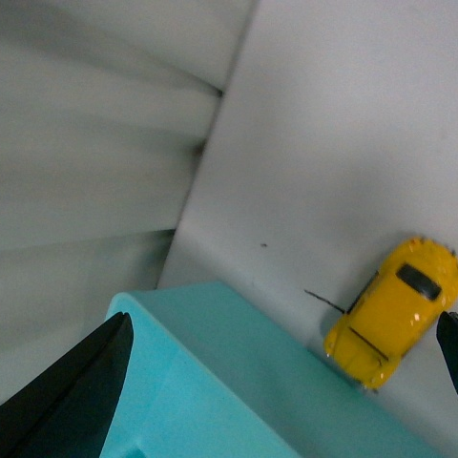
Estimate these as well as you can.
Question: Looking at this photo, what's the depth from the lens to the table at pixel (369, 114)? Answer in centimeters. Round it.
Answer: 26 centimeters

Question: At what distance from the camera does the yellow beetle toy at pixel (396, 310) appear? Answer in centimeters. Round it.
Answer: 22 centimeters

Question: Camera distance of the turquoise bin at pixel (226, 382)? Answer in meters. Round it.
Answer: 0.21 meters

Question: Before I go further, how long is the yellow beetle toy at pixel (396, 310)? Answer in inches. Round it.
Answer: 4 inches

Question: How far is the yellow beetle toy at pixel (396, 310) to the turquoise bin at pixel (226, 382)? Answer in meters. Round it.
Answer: 0.10 meters

